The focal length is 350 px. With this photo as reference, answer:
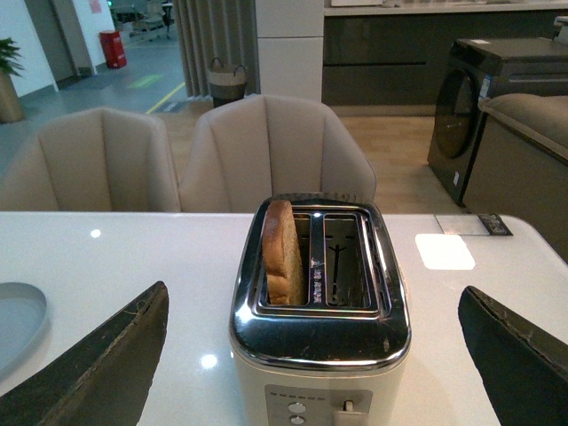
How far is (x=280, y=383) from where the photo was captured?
0.883 ft

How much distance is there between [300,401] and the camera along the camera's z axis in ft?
0.910

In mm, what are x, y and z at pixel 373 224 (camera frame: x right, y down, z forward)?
(102, 8, 404)

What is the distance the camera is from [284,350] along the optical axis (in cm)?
26.5

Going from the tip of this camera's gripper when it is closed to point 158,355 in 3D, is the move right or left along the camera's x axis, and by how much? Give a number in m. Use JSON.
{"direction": "left", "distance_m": 0.041}

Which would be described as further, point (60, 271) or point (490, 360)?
point (60, 271)

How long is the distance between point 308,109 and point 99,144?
0.540m

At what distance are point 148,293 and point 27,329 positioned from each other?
555 mm

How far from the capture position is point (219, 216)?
0.775m

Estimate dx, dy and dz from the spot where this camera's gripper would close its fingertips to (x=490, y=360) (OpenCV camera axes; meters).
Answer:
(0.043, 0.013, -0.014)

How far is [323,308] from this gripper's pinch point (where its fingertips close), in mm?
206

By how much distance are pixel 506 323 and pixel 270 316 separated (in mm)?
226

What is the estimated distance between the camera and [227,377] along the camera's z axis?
45.0cm

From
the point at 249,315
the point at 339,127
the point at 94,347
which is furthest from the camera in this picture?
the point at 339,127

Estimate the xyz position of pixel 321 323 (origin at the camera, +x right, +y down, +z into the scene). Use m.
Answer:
(0.030, 0.086, 0.284)

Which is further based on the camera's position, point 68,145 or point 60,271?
point 68,145

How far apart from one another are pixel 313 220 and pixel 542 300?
0.419 meters

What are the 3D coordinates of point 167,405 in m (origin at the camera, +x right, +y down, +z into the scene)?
(-0.140, 0.226, 0.420)

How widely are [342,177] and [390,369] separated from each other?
2.317 ft

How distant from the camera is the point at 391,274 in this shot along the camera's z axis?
0.334 meters

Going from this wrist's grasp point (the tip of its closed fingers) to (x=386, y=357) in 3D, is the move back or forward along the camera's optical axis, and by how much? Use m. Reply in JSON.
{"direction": "forward", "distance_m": 0.157}

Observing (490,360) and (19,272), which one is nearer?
(490,360)

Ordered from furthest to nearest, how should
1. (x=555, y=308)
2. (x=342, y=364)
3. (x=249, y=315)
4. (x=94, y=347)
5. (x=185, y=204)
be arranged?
(x=185, y=204)
(x=555, y=308)
(x=249, y=315)
(x=342, y=364)
(x=94, y=347)

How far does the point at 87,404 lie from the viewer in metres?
0.065

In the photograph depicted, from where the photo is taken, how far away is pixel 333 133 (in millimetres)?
922

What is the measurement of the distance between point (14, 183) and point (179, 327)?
62.3 centimetres

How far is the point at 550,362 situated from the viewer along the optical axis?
0.230 ft
